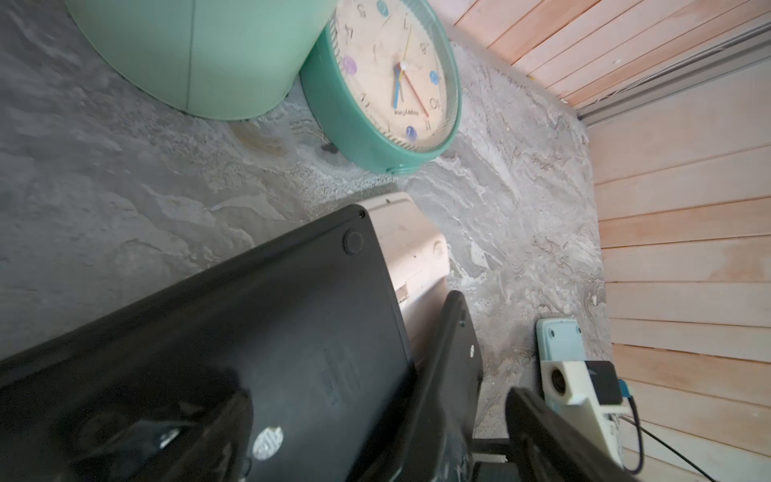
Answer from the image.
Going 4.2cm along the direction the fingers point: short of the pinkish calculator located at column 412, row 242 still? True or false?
True
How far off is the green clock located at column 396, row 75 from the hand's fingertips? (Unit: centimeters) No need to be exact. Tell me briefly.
18cm in a straight line.
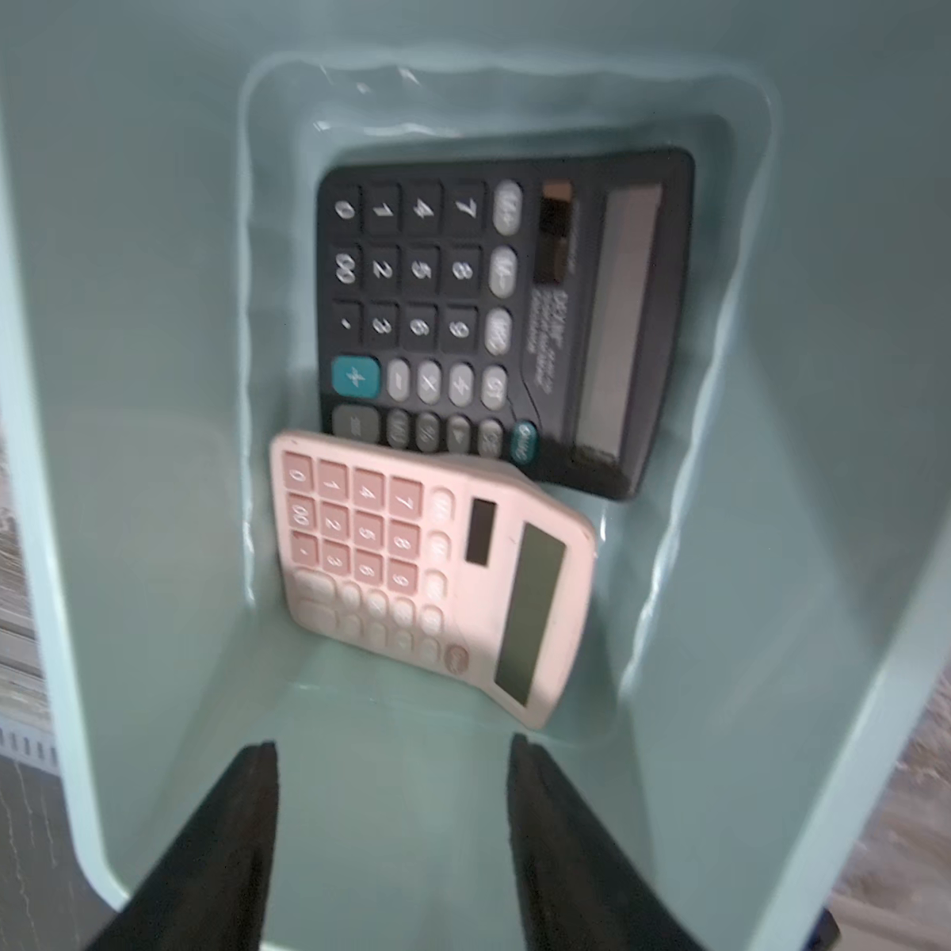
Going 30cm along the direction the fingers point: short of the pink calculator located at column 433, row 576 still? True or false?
False
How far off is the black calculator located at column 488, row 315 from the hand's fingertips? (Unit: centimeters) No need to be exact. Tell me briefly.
16cm in a straight line.
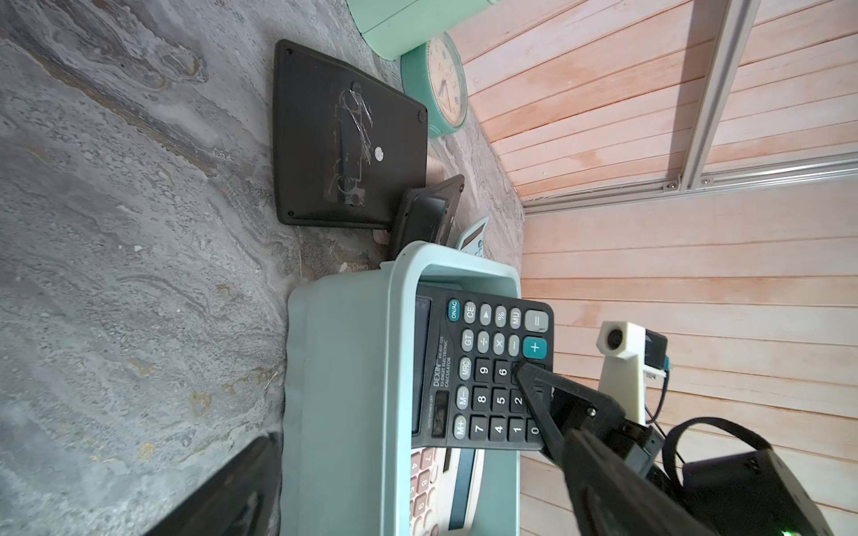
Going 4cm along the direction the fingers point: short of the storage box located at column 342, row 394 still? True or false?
True
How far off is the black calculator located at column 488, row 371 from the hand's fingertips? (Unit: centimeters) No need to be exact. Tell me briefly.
14cm in a straight line.
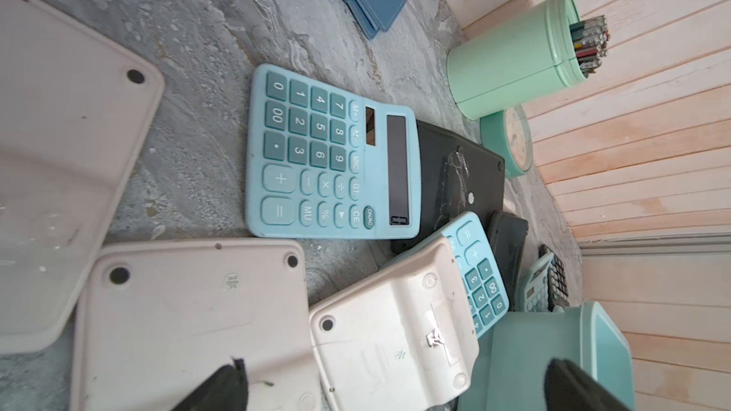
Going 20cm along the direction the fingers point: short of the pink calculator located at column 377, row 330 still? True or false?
False
